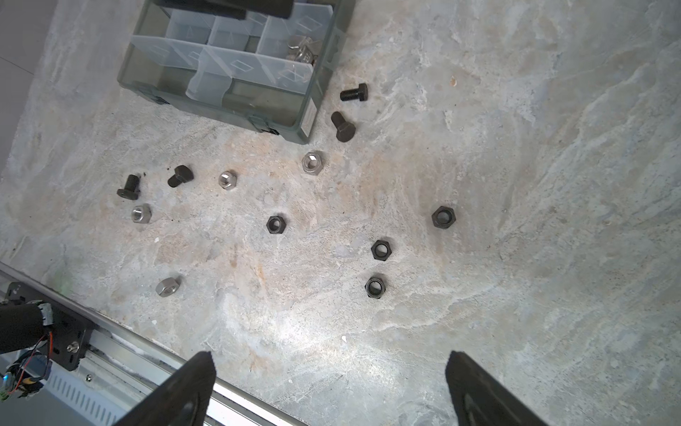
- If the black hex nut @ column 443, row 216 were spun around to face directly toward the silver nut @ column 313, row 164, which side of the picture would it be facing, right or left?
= left
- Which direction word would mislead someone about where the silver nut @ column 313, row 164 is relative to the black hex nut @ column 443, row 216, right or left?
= right
